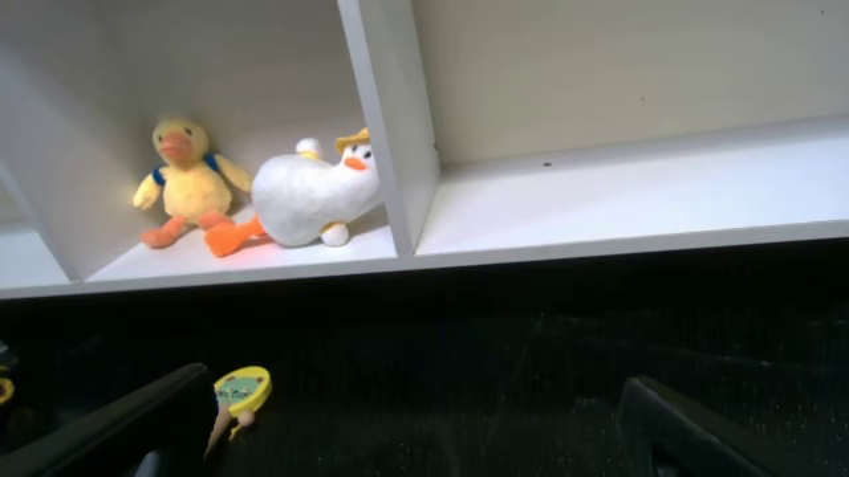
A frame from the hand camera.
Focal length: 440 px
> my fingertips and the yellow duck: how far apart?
42.5 cm.
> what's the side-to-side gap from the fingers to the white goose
9.2 cm left.
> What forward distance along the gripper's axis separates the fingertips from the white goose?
24.3 cm.
